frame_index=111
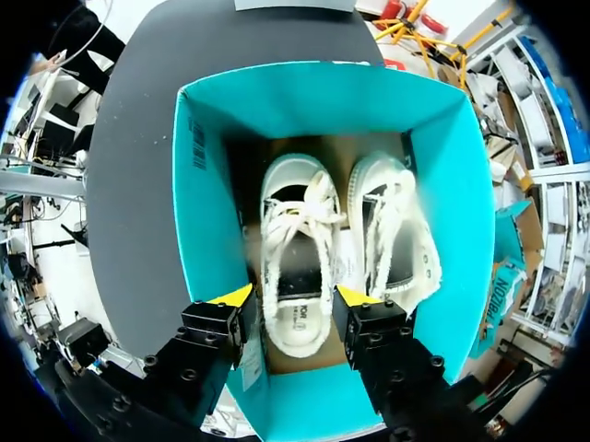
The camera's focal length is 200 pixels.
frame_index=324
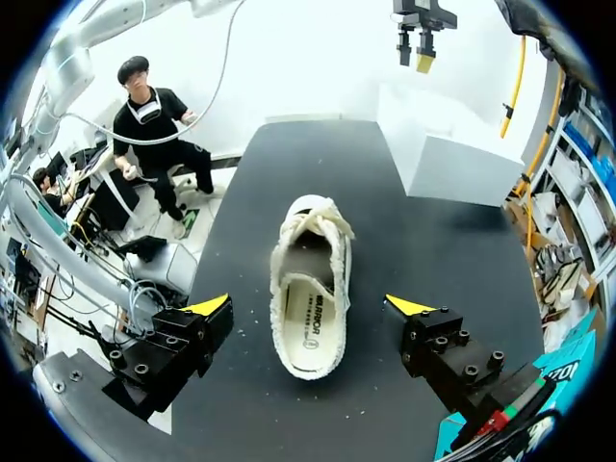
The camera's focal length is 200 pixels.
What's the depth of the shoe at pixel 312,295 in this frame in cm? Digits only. 24.7
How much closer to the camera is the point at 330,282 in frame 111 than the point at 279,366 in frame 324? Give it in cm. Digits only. 4.7
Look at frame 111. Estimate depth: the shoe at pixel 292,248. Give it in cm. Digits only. 19.5
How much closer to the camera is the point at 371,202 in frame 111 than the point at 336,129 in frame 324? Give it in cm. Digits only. 34.6
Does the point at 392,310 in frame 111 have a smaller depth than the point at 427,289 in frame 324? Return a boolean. True
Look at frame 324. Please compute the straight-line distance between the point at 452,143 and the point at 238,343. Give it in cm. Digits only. 45.3
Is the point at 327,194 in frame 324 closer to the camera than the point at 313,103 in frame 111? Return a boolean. False
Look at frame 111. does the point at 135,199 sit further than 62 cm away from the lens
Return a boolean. False
